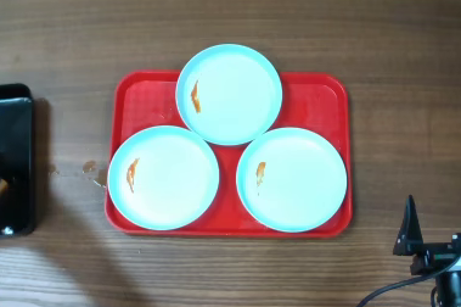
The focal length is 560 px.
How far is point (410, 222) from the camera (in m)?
0.707
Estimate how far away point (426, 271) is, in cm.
72.0
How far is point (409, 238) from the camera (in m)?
0.690
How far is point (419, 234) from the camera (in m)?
0.694
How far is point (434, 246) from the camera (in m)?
0.685
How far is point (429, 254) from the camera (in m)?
0.682
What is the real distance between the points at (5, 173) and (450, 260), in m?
0.662
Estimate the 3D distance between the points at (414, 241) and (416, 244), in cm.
0.4
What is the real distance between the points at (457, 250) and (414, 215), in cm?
6.9
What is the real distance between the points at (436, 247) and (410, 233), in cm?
3.5
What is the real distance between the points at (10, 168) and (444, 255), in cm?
64.9
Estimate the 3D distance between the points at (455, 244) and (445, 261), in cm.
2.5
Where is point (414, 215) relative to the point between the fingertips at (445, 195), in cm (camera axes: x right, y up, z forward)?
-5.2, -2.5, -2.9
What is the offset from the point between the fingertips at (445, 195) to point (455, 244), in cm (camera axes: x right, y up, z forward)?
-1.0, -6.0, -5.9
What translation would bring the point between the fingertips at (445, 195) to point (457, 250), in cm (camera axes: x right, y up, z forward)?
-0.8, -6.7, -6.1
